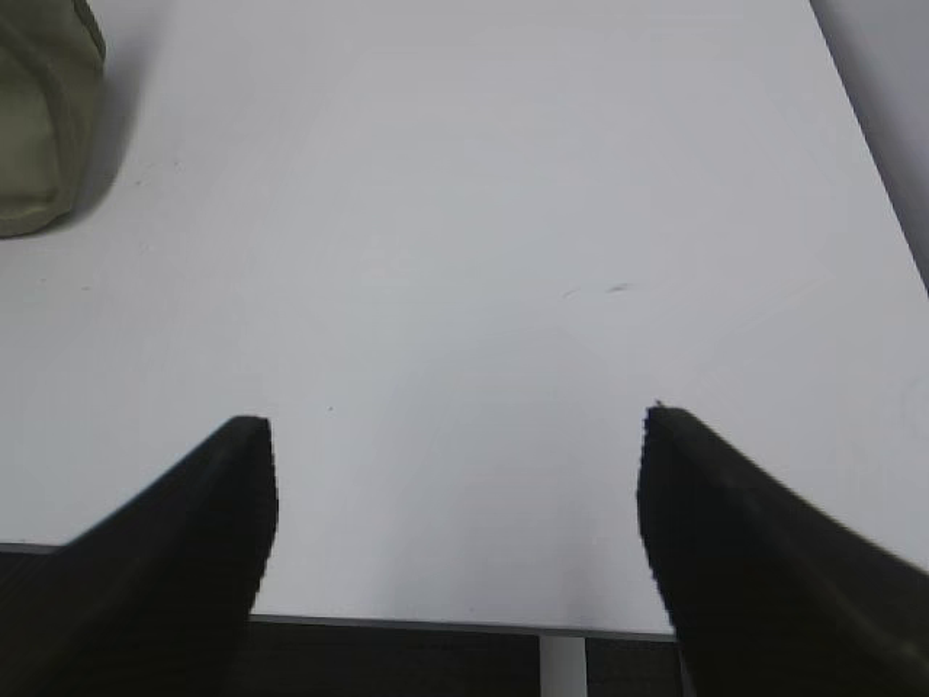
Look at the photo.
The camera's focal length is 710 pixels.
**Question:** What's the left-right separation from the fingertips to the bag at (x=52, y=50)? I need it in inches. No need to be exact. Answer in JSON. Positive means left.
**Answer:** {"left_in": 8}

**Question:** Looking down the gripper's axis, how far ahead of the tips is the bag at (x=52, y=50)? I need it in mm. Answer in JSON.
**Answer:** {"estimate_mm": 303}

